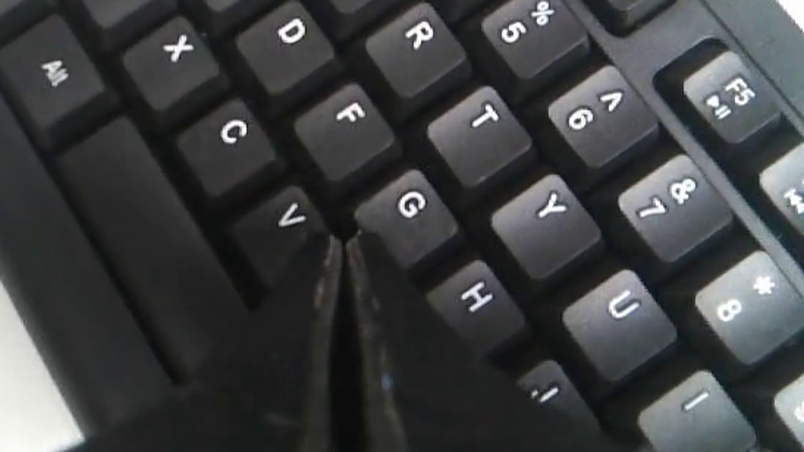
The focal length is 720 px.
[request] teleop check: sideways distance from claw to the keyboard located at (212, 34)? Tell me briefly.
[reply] Something like 24 millimeters to the left.
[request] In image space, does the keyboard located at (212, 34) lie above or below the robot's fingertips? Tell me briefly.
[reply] In the shot, the keyboard located at (212, 34) is above the robot's fingertips.
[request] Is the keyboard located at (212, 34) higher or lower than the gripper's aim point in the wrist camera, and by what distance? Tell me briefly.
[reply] A correction of 42 millimeters up.
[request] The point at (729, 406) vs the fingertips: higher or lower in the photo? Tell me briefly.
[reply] The point at (729, 406) is lower in the photo.
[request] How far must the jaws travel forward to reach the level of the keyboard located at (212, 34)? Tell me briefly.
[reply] About 32 millimeters along the axis.
